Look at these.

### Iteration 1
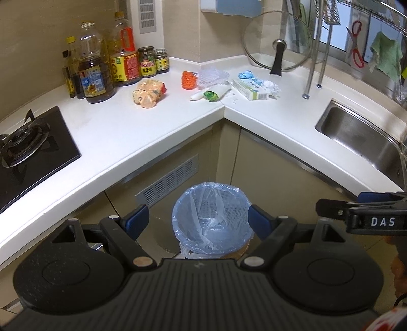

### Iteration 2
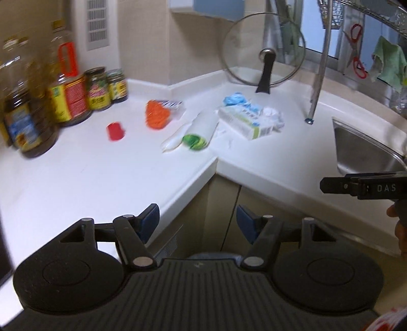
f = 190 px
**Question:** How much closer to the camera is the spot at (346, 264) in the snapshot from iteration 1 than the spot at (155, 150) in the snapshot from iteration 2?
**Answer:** 303mm

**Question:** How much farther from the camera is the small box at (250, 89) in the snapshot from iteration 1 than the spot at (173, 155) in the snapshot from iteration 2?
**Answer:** 200mm

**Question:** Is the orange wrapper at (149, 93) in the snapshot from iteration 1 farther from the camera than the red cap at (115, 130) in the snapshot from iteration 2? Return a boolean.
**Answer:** true

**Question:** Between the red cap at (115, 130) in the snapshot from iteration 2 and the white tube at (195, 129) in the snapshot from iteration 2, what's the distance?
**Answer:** approximately 167mm

